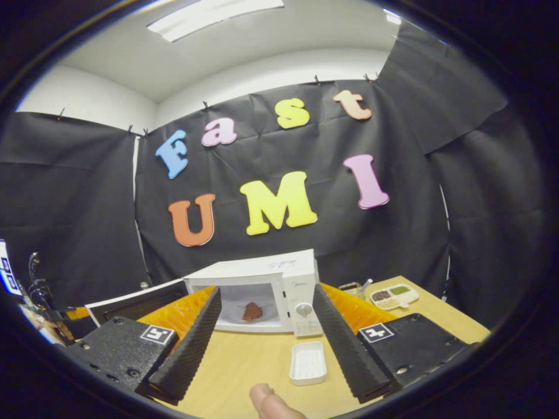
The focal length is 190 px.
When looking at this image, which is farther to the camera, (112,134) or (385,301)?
(112,134)

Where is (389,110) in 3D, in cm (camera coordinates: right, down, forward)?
(73.6, -72.1, 90.1)

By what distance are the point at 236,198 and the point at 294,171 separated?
35.7cm

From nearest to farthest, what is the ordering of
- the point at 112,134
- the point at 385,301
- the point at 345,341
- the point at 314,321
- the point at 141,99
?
the point at 345,341
the point at 314,321
the point at 385,301
the point at 112,134
the point at 141,99

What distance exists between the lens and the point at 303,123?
3.268 feet

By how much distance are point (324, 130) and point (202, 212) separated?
0.88 meters

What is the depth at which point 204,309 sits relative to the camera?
9.8 centimetres

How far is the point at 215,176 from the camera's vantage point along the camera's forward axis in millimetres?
1027

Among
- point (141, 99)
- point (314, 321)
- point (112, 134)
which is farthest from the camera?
point (141, 99)

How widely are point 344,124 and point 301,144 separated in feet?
1.00

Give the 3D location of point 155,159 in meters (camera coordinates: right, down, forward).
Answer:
(-0.864, -0.415, 1.073)

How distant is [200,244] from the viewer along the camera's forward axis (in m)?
0.99

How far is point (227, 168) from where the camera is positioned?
1024 millimetres

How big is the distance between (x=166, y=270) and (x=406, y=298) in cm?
129.9

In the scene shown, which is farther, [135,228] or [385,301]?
[135,228]

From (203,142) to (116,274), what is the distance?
109.7 centimetres

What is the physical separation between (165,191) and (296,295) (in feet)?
3.48

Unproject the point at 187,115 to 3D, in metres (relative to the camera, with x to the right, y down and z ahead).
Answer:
(-0.646, -0.790, 1.088)

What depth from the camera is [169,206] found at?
102.9 centimetres

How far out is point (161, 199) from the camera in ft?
3.40

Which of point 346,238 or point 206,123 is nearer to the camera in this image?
point 346,238

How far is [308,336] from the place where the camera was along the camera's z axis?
44.4cm

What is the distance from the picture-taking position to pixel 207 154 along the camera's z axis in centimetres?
104.0
